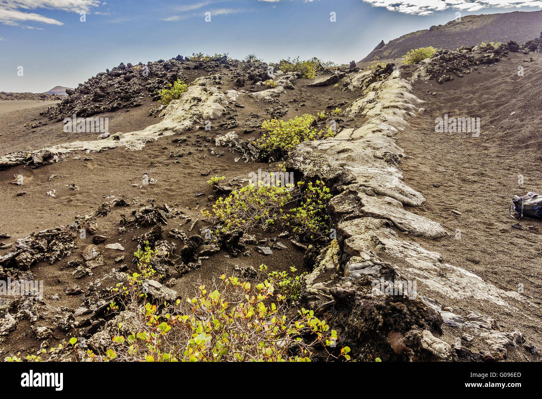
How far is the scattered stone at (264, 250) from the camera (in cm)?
498.8
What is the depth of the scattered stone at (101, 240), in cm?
514.1
